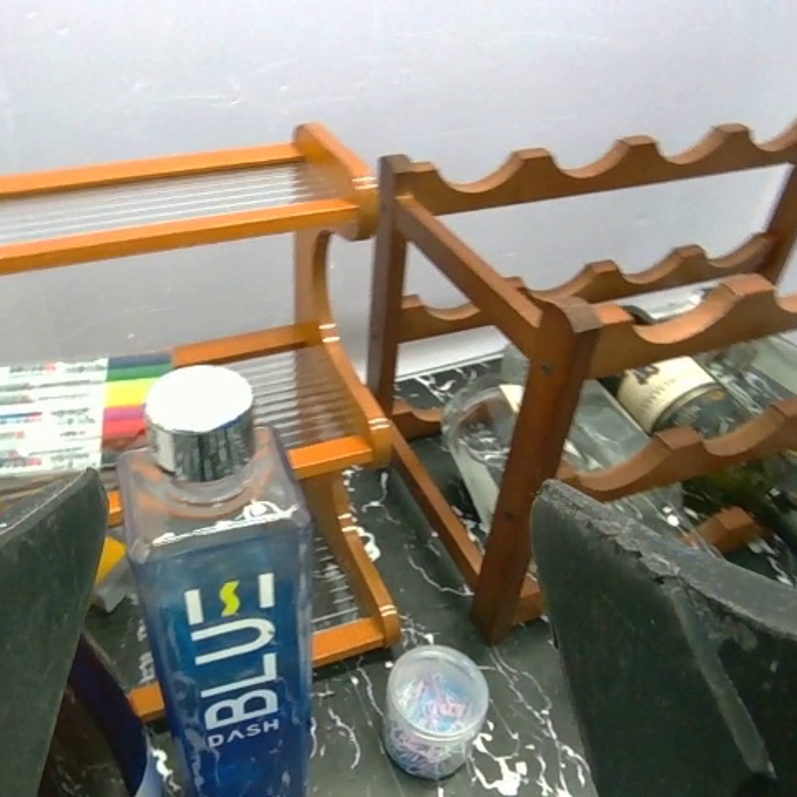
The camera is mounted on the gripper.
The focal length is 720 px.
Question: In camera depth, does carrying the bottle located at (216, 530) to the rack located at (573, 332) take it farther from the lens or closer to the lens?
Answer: farther

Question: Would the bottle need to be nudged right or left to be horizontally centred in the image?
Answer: right

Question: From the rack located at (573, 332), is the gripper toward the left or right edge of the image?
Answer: left

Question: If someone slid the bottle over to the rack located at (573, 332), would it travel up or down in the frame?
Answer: up

